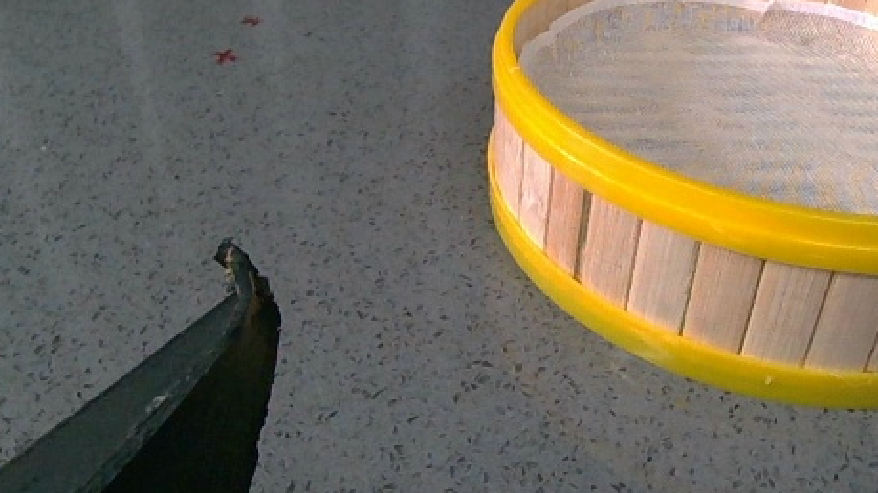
The arm's lateral step to align the jaws with the yellow-rimmed steamer basket @ (790, 253) is 6.1 centimeters to the right.
Along the tool axis, the yellow-rimmed steamer basket @ (790, 253) sits beyond the tool tip by 8.0 centimeters.
